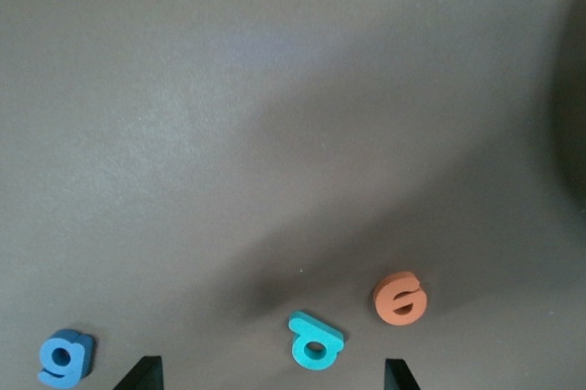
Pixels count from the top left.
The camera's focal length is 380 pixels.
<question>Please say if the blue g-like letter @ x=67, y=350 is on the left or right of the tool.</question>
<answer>left</answer>
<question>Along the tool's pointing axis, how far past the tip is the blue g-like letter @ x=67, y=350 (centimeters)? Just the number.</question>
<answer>3.9</answer>
